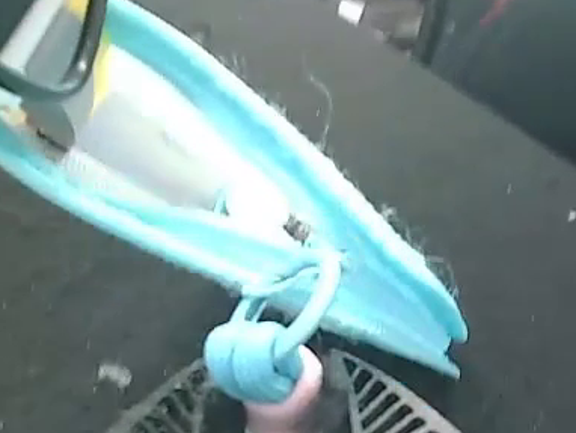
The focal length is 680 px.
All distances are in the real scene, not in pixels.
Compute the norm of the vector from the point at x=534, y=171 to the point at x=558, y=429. 19.1 centimeters
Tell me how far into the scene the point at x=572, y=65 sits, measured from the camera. 64.7 centimeters
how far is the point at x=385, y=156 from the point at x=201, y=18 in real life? 18.9 centimeters
